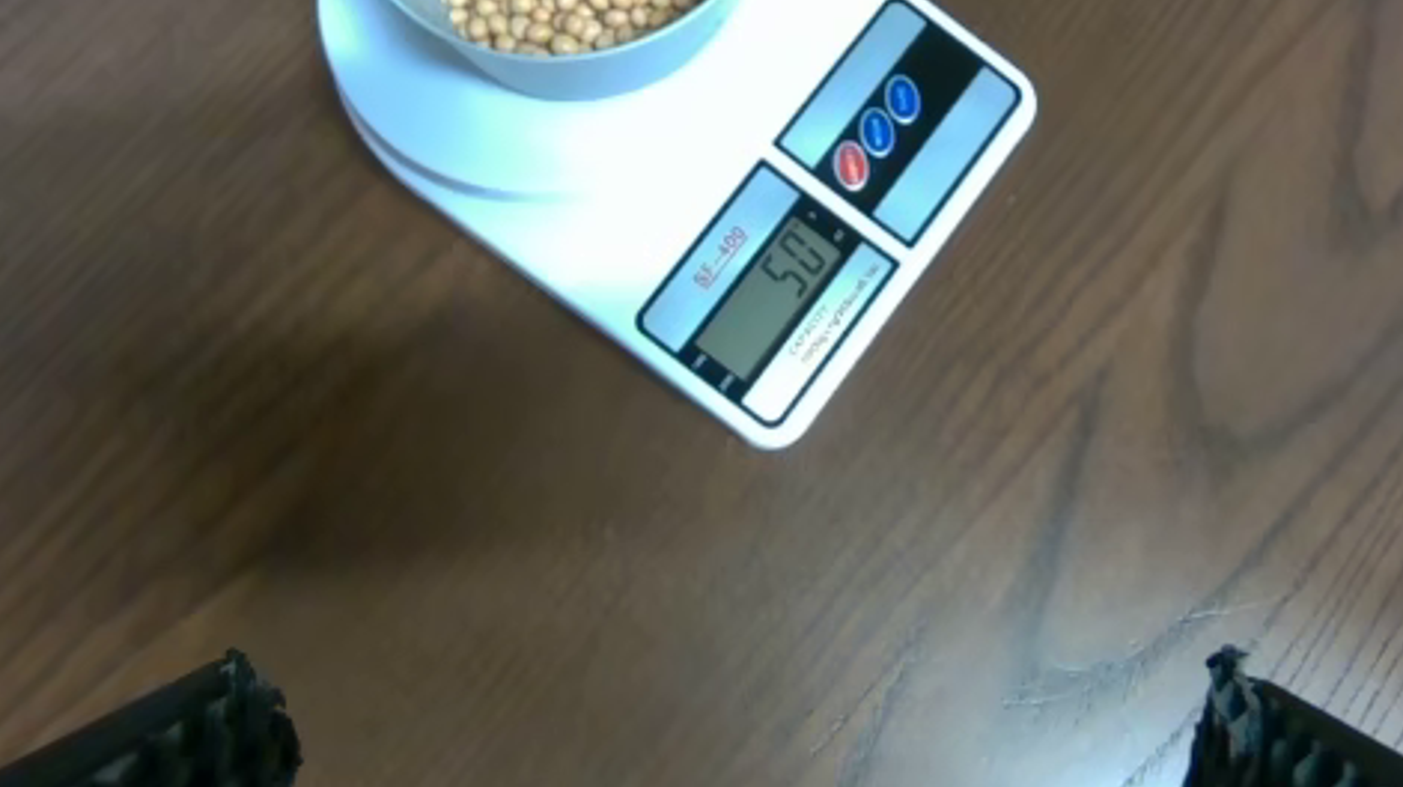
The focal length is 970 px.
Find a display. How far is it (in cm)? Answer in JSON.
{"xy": [793, 266], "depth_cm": 30.4}
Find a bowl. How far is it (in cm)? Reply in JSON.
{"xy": [591, 78], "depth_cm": 26.7}
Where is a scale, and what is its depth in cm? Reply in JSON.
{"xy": [728, 207], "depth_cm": 30.4}
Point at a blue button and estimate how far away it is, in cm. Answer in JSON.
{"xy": [874, 123], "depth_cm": 31.3}
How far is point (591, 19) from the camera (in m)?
0.280
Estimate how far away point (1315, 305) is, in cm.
32.1
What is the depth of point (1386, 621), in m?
0.300
